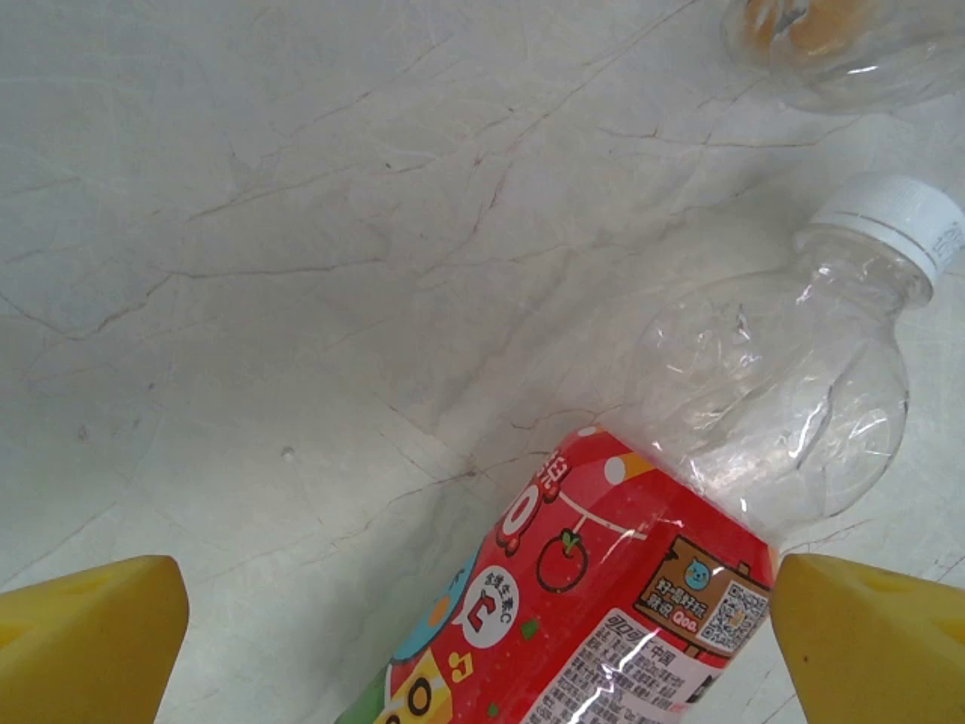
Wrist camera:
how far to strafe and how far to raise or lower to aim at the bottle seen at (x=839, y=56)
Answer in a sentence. Move 0.100 m to the right and 0.078 m up to align with the bottle seen at (x=839, y=56).
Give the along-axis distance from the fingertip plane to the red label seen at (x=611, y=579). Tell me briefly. 0.016 m along the approach axis.
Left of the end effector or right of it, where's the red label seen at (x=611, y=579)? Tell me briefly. Right, I think.
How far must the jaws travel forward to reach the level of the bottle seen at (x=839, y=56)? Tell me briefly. 0.115 m more.
